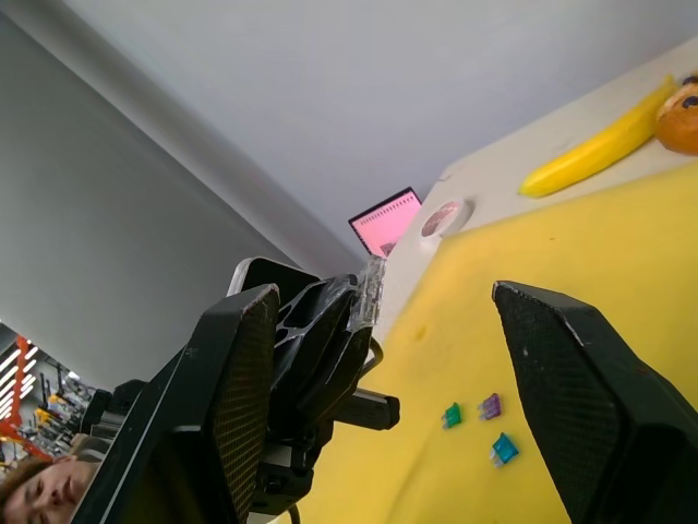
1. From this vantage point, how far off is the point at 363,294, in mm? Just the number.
120
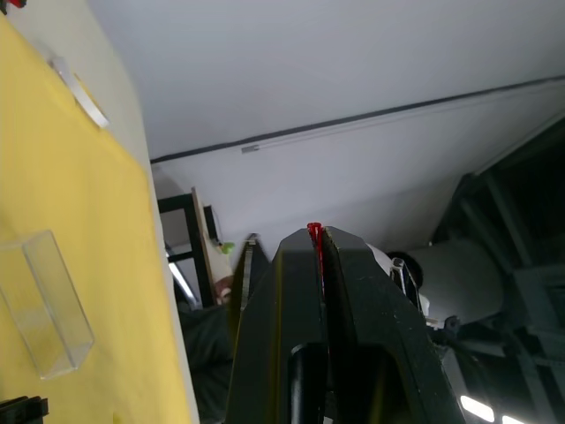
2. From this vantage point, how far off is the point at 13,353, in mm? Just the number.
204
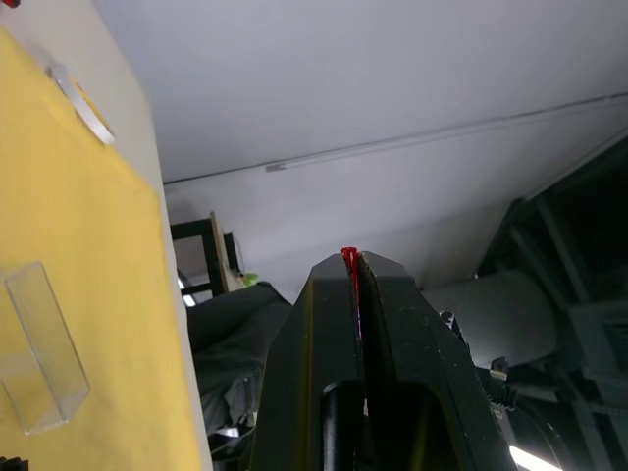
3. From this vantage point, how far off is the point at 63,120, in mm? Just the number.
375
